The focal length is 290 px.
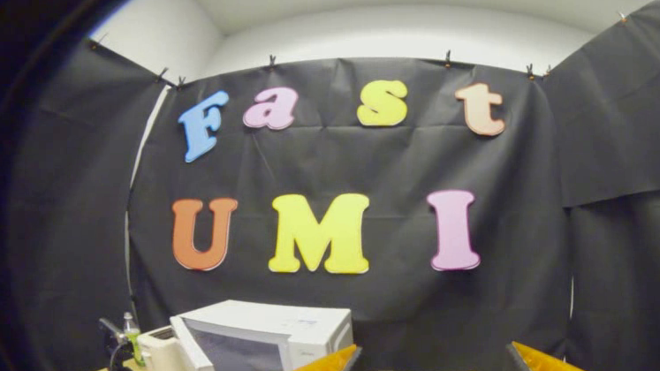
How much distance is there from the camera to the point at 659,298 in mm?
276

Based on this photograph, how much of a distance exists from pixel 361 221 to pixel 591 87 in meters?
1.017

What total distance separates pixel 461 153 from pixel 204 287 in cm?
112.3

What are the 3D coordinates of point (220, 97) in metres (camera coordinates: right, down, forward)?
(-0.546, -0.480, 1.222)

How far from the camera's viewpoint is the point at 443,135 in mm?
986

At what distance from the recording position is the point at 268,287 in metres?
0.951

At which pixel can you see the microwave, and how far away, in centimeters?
[279, 338], 52.9 centimeters

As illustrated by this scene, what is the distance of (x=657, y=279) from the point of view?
302 mm

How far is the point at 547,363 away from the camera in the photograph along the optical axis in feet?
0.247

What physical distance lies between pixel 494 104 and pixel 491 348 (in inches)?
42.80

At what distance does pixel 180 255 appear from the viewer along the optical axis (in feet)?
3.296

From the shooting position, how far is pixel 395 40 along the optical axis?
4.427ft

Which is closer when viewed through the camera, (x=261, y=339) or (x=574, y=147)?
(x=261, y=339)

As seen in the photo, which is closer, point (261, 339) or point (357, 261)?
point (261, 339)

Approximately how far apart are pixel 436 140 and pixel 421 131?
0.240ft

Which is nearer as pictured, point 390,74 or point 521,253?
point 521,253

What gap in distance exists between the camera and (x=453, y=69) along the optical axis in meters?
1.114

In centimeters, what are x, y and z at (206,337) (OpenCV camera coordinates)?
(-36.8, 41.0, 60.5)
